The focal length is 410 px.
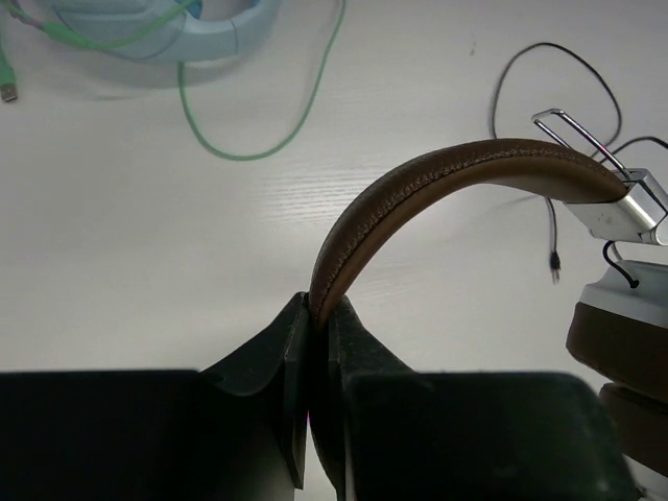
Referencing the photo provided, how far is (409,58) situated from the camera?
432 millimetres

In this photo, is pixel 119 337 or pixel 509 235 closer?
pixel 119 337

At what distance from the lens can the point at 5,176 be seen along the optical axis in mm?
338

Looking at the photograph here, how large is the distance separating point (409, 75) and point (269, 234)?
225 millimetres

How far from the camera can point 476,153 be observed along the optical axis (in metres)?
0.126

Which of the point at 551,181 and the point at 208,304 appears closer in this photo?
the point at 551,181

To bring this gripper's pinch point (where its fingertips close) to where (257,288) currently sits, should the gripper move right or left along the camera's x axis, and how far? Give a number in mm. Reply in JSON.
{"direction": "left", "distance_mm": 67}

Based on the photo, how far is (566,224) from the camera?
45.4cm

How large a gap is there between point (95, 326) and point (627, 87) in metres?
0.637

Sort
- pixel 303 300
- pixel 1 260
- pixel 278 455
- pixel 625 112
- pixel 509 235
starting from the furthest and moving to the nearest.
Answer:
pixel 625 112 > pixel 509 235 > pixel 1 260 > pixel 303 300 > pixel 278 455

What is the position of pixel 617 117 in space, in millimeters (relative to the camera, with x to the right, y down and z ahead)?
(337, -167, 485)

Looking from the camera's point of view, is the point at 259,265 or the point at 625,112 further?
the point at 625,112

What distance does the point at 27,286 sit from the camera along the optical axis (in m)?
0.334

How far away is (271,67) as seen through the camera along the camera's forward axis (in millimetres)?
397

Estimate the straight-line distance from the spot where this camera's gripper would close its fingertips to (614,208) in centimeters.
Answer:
10.8

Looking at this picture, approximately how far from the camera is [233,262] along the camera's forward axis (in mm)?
372

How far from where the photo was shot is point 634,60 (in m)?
0.500

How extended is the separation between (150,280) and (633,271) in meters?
0.342

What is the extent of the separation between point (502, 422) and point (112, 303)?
1.235 ft

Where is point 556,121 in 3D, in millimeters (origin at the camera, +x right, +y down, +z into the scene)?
(253, -155, 465)

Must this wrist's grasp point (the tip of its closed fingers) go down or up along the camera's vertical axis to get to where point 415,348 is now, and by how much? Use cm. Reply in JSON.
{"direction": "down", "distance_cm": 7.4}

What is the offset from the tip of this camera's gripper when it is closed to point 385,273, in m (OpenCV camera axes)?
(0.054, 0.001, 0.253)

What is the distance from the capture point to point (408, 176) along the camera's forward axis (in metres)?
0.124

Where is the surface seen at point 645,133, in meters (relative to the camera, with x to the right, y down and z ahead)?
(0.376, -0.150, 0.492)

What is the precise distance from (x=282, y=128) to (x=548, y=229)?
30.6 cm

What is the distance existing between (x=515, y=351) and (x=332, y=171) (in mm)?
265

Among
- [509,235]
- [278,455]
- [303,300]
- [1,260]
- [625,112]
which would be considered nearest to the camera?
[278,455]
